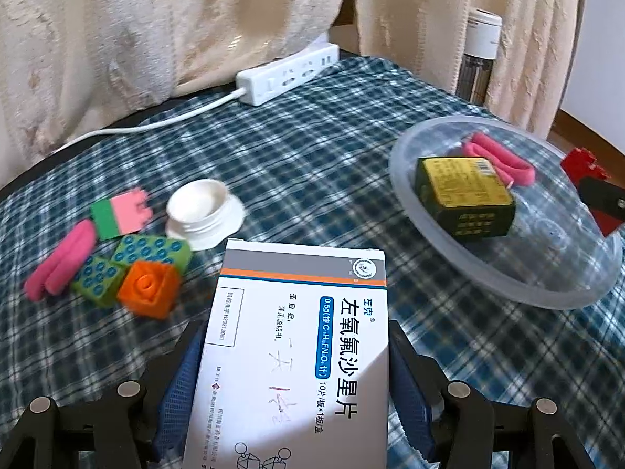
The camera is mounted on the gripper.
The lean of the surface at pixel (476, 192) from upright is 84°.
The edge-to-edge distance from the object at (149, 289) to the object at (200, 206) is 3.8cm.
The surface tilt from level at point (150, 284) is 5°.
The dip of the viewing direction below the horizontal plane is 48°.
